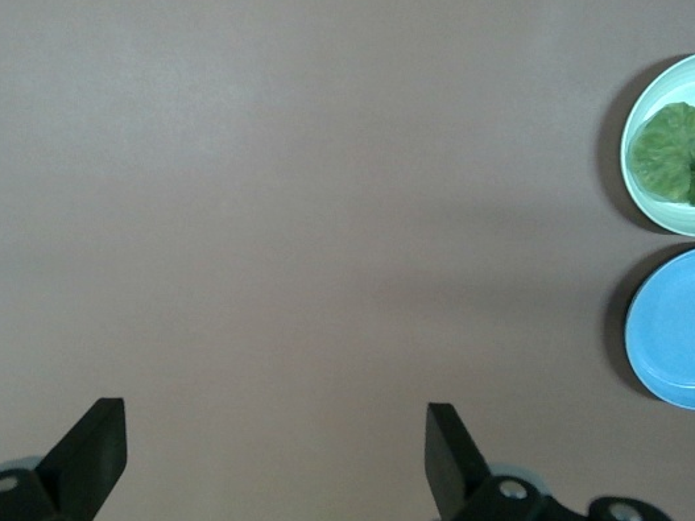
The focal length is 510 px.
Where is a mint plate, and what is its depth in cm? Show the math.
Pixel: (642, 194)
Edges: (672, 66), (672, 231)
Size in the image = 231 - 66 = 165 px
Real size ≈ 17.8 cm
Distance = focal length × real size / size in the image = 510 × 17.8 / 165 = 55.0 cm
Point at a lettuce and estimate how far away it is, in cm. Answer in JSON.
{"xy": [679, 154], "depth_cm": 56.2}
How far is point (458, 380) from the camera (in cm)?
62.2
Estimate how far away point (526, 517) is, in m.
0.096
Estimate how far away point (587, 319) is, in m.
0.605
